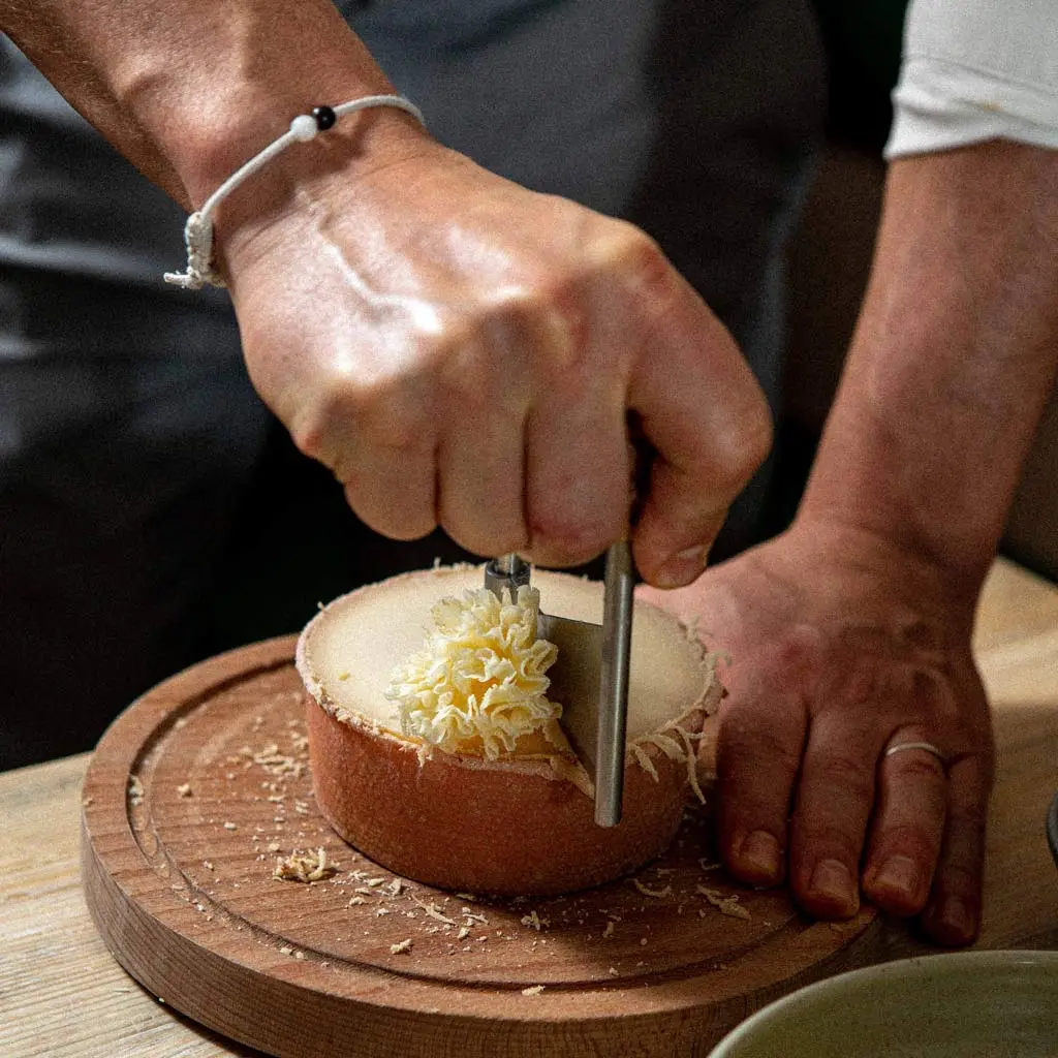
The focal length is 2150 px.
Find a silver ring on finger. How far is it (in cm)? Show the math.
Location: (920, 746)
Edges: (890, 746), (946, 755)
Apparent span = sqrt((946 - 890)^2 + (755 - 746)^2) = 57 px
Real span: about 1.7 cm
Depth = focal length * real span / apparent span = 2150 * 1.7 / 57 = 64.1 cm
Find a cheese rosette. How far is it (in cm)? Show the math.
Location: (481, 678)
Edges: (465, 752), (498, 598)
Apparent span = sqrt((498 - 465)^2 + (752 - 598)^2) = 157 px
Real span: about 4.2 cm
Depth = focal length * real span / apparent span = 2150 * 4.2 / 157 = 57.5 cm
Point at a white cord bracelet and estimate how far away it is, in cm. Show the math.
Location: (256, 163)
Edges: (165, 273), (400, 95)
Apparent span = sqrt((400 - 165)^2 + (273 - 95)^2) = 295 px
Real span: about 7.3 cm
Depth = focal length * real span / apparent span = 2150 * 7.3 / 295 = 53.2 cm
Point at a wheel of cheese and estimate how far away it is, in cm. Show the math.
Location: (507, 791)
Edges: (310, 721), (694, 779)
Apparent span = sqrt((694 - 310)^2 + (779 - 721)^2) = 388 px
Real span: about 10.7 cm
Depth = focal length * real span / apparent span = 2150 * 10.7 / 388 = 59.3 cm
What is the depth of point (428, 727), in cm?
57.1
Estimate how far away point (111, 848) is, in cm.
59.2
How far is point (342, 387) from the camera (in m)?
0.498
